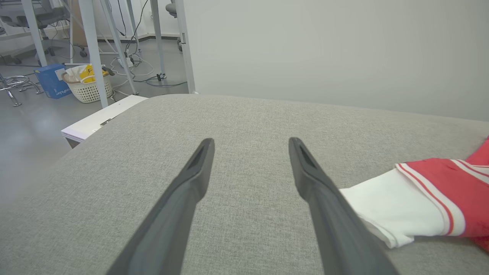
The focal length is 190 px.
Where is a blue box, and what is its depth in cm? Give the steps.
Pixel: (56, 90)
Endpoints: (48, 65), (59, 98)
Apparent size = √((59 − 48)² + (98 − 65)²) = 35 px
Actual size ≈ 21.4 cm
Distance = focal length × actual size / apparent size = 190 × 21.4 / 35 = 116.2 cm
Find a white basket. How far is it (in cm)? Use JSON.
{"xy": [84, 90], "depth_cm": 111.7}
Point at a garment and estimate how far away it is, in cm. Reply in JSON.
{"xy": [425, 199], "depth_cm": 18.8}
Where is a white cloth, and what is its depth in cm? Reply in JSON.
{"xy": [399, 215], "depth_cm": 19.3}
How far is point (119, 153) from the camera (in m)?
0.278
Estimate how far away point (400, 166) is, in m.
0.234
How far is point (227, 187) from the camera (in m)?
0.224
